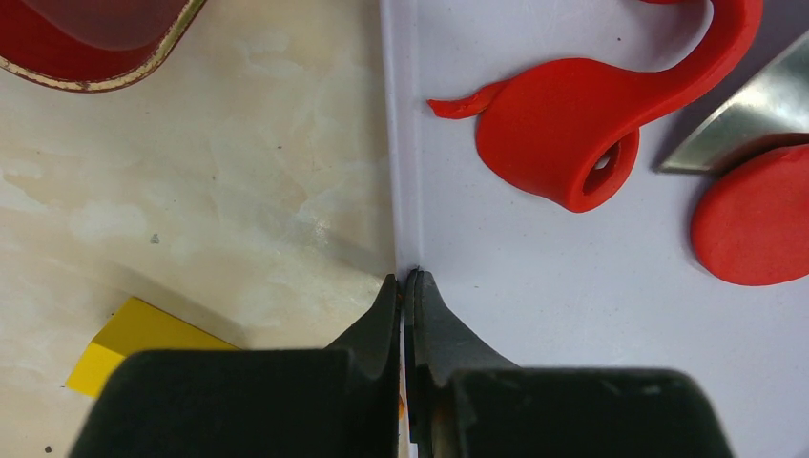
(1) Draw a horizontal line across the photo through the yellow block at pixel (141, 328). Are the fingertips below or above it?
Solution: above
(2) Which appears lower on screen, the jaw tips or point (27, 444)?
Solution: point (27, 444)
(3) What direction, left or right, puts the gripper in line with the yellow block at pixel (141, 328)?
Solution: left
